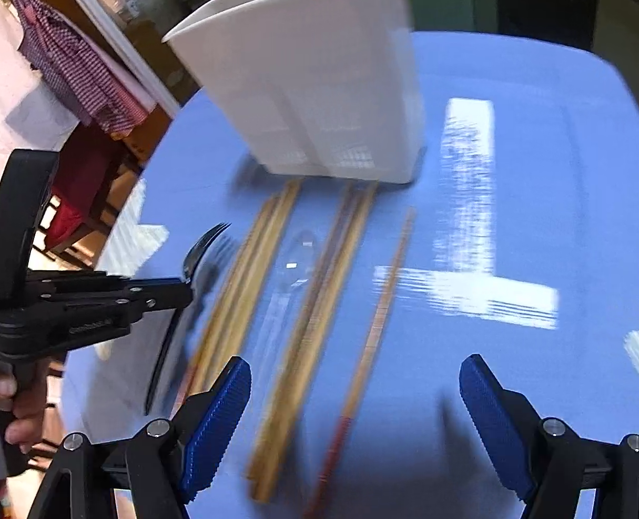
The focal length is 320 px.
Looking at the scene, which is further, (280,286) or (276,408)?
(280,286)

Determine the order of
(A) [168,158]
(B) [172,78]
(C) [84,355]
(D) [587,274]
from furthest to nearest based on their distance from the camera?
1. (B) [172,78]
2. (A) [168,158]
3. (C) [84,355]
4. (D) [587,274]

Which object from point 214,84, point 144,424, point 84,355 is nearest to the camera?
point 214,84

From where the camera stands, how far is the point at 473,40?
29.3 centimetres

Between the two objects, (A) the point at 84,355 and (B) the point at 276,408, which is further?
(A) the point at 84,355

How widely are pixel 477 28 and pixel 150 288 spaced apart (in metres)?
1.789

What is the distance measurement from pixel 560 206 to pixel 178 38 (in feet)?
0.900

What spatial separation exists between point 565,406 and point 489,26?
1.608m

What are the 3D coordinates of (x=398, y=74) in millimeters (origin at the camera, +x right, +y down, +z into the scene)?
(40, -100, 150)

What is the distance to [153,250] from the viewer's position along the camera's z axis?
0.304 metres

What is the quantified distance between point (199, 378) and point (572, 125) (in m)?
0.372

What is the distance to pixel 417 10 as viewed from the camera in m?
1.170

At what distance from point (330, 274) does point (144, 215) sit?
256 mm

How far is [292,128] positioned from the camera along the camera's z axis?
0.694 feet

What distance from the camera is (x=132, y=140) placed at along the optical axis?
1.177 m

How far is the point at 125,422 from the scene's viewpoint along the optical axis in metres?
0.228

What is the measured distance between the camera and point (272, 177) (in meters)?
0.282

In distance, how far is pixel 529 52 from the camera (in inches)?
10.13

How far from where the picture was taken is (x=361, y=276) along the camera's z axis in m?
0.211

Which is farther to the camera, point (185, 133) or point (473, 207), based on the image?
point (185, 133)

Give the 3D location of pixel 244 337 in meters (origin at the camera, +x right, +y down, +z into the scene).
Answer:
(-0.053, 0.054, 0.220)

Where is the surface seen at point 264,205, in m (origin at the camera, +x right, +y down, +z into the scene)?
(-0.047, -0.046, 0.269)

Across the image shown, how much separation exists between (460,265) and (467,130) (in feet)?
0.411
